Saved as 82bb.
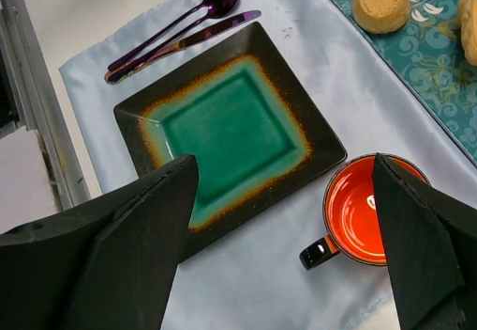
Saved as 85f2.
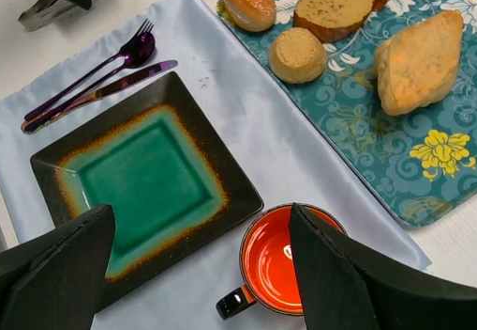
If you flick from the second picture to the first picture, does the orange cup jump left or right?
right

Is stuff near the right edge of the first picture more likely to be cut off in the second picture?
no

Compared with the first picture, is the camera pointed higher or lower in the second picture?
higher

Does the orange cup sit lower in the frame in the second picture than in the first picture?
yes

